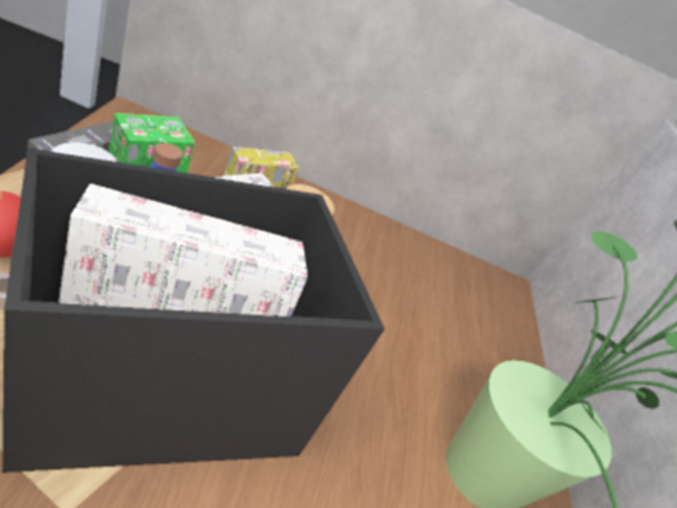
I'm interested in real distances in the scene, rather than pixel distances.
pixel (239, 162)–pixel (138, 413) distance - 375 mm.
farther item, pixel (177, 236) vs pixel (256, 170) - Pixel (256, 170).
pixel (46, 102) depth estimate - 2450 mm.
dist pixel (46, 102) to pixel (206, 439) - 2431 mm.
